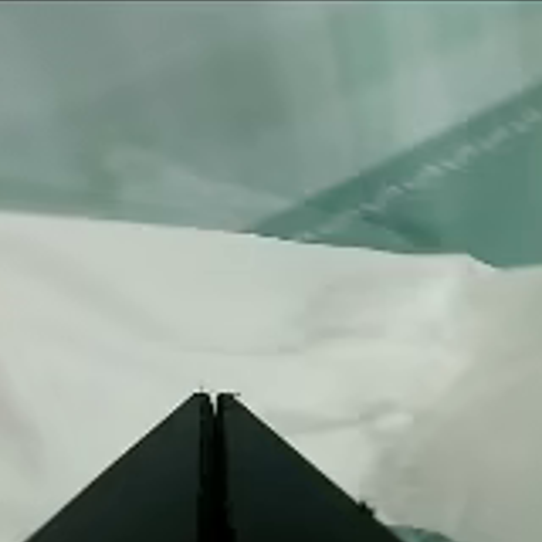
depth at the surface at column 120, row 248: 346 millimetres
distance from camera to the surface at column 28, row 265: 319 millimetres
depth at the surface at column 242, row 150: 376 millimetres
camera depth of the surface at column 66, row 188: 320 millimetres
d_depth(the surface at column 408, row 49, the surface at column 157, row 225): 78 millimetres
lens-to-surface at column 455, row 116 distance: 471 millimetres
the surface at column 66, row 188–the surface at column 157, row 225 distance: 49 millimetres
